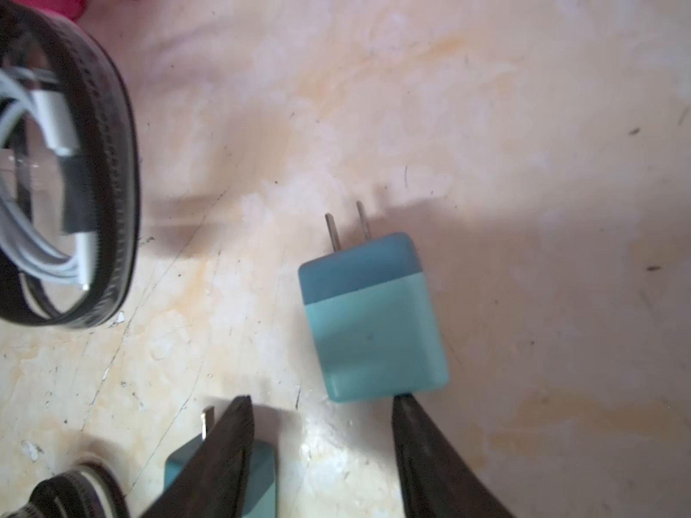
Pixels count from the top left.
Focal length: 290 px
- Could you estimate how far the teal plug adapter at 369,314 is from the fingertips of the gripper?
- about 3.7cm
